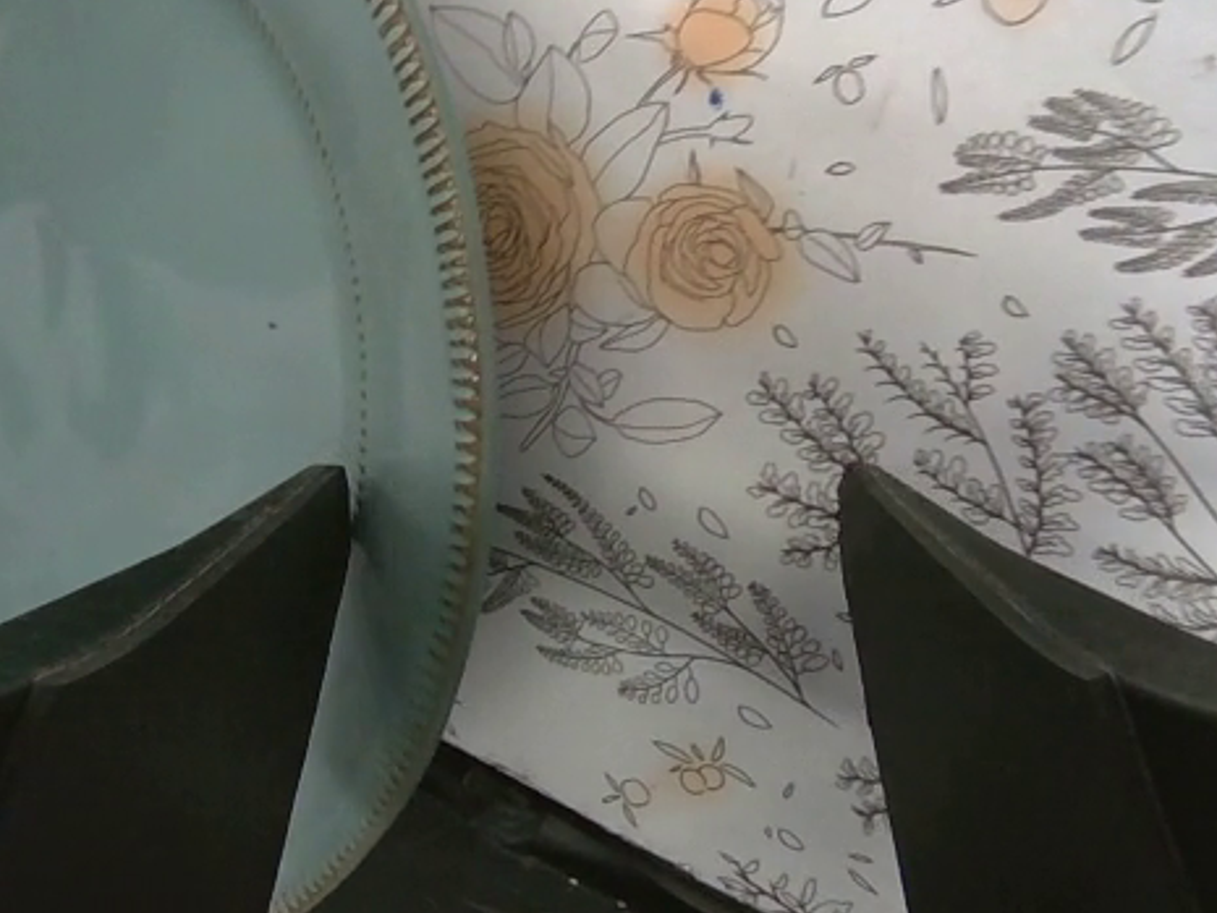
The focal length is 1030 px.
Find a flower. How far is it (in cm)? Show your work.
Location: (535, 189)
Opposite edges: (526, 133), (554, 308)
Size in pixels = √((554 − 526)² + (308 − 133)²) = 177 px
True size ≈ 3.4 cm
Depth = focal length × true size ÷ size in pixels = 1030 × 3.4 ÷ 177 = 19.8 cm
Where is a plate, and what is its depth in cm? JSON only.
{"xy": [187, 275], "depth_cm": 18.5}
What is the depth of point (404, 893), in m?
0.23
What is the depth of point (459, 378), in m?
0.14
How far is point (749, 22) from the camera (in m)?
0.17
